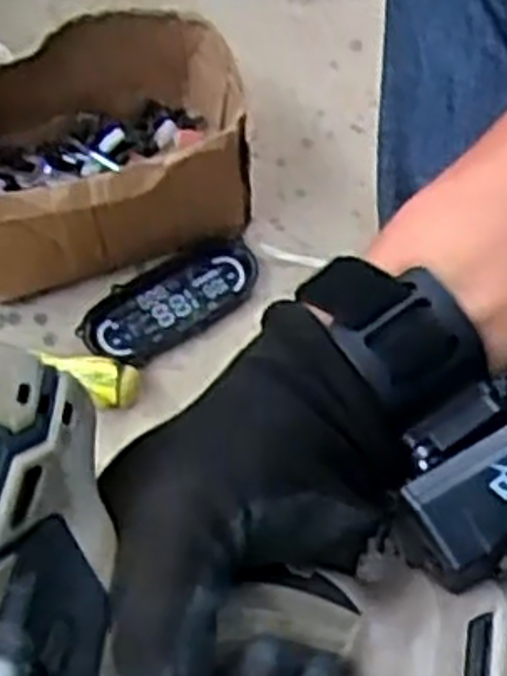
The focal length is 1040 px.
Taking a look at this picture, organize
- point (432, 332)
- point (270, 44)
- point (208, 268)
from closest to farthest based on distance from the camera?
point (432, 332)
point (208, 268)
point (270, 44)

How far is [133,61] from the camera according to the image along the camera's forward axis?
0.739 m

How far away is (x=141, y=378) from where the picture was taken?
2.231 ft

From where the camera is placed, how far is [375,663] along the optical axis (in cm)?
29.9

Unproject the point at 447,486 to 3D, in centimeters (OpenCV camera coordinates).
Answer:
(5.6, 4.3, 29.7)

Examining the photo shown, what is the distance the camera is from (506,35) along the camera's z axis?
0.397 metres

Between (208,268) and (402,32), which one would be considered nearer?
(402,32)

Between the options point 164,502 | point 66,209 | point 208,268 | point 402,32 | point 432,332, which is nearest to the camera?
point 164,502

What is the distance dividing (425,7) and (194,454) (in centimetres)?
23.7

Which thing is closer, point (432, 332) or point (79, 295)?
point (432, 332)

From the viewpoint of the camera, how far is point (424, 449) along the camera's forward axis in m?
0.308

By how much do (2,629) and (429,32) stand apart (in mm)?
295

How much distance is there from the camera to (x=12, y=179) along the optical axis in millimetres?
751

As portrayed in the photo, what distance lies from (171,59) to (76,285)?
0.563ft

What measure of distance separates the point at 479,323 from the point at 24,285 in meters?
0.454

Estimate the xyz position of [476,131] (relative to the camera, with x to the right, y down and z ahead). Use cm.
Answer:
(8.9, -8.2, 42.0)

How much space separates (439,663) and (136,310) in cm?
45.6

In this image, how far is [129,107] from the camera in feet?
2.541

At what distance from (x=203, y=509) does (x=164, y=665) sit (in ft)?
0.134

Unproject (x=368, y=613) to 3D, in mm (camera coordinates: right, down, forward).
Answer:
(35, 83, 307)

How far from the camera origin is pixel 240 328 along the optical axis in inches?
27.54

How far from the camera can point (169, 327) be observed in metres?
0.708

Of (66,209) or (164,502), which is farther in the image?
(66,209)
